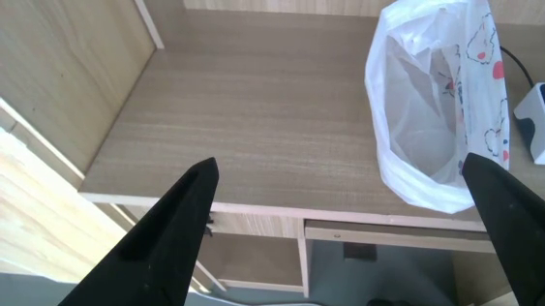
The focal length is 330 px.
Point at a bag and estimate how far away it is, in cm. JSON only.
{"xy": [436, 85], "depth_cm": 54.9}
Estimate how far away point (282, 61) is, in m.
0.598
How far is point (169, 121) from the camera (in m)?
0.514
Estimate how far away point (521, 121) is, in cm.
49.9
